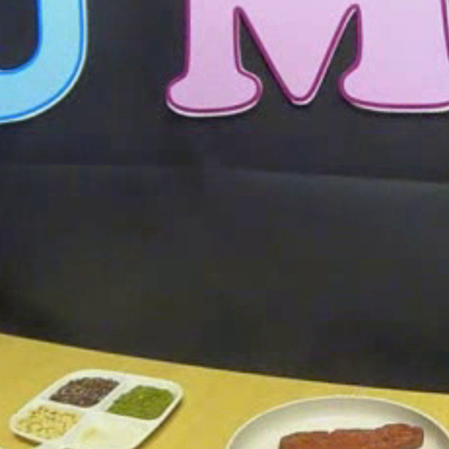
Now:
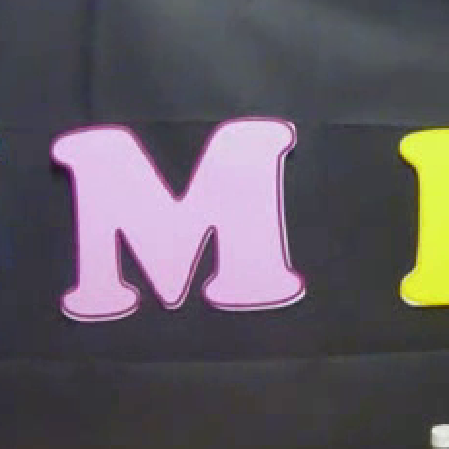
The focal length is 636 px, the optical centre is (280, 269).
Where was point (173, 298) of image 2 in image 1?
[303, 90]
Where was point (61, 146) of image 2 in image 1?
out of view
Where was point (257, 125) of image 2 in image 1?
out of view
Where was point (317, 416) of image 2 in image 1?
out of view
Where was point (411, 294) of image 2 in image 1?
out of view
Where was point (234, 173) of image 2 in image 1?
out of view
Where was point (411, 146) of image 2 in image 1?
out of view
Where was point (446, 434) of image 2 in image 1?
out of view
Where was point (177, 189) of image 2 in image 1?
out of view
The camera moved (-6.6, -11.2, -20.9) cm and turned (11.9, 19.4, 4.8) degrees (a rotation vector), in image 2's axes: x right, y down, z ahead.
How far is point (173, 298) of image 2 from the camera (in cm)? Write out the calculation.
In image 1: (303, 90)
Lens distortion: too large to triangulate
Estimated depth ≈ 87.3 cm
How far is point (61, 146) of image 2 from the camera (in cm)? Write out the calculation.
In image 1: out of view, so can't triangulate
Estimated depth ≈ 84.4 cm
